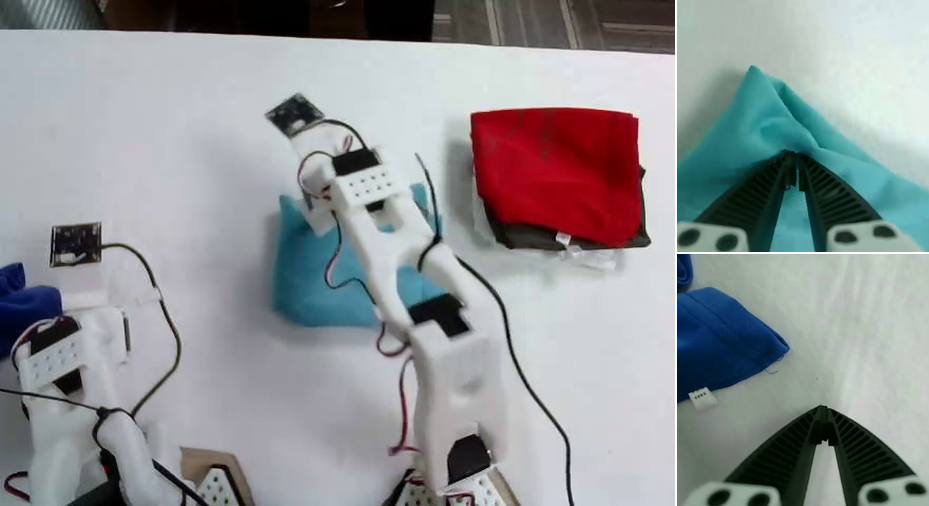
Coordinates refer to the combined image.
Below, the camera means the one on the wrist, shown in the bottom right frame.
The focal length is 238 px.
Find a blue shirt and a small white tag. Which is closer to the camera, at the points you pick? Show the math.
Blue shirt: at (713, 342), depth ~ 10.7 cm
Small white tag: at (702, 398), depth ~ 14.0 cm
Comparison: 10.7 < 14.0
Closer: blue shirt
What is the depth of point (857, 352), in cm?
13.0
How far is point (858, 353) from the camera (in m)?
0.130
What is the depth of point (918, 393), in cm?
12.9
